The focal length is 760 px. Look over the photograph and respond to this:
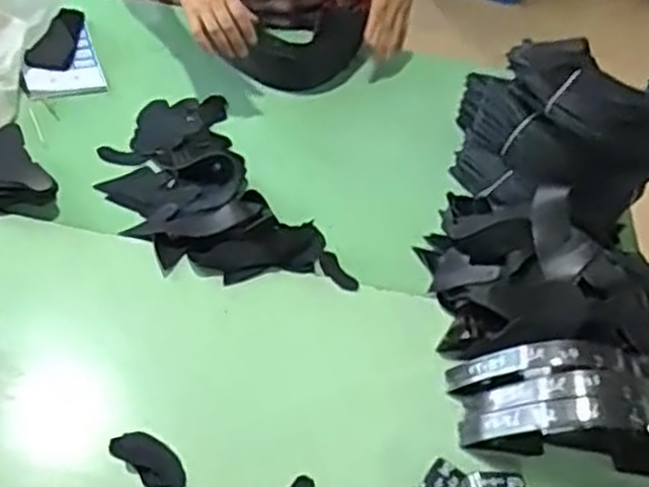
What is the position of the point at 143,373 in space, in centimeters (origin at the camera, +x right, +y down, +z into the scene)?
(-20.9, 15.0, 85.1)

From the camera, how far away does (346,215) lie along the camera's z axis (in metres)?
1.104

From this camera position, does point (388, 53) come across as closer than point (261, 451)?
No

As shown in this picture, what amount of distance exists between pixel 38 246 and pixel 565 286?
0.650 meters

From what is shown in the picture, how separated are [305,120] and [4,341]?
593 millimetres

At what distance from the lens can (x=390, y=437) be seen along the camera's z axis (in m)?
0.882

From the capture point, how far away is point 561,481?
91.3 centimetres

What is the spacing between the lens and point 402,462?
0.867 metres

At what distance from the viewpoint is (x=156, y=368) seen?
861 mm

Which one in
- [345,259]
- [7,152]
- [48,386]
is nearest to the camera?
[48,386]

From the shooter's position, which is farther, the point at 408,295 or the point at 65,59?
the point at 65,59

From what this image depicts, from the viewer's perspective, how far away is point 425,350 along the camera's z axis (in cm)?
96.8

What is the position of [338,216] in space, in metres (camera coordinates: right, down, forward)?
(0.016, -0.036, 1.101)

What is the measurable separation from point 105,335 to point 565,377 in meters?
0.524

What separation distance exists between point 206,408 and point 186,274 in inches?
7.40

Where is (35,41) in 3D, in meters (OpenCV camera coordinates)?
(-0.424, -0.299, 1.094)

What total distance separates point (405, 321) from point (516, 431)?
0.637ft

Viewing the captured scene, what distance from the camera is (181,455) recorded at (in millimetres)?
796

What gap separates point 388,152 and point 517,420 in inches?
18.89

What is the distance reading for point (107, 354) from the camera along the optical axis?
85.4cm

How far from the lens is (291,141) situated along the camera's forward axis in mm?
1170

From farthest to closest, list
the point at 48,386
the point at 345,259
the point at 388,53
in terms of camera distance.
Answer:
the point at 388,53, the point at 345,259, the point at 48,386

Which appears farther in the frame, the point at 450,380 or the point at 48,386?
the point at 450,380
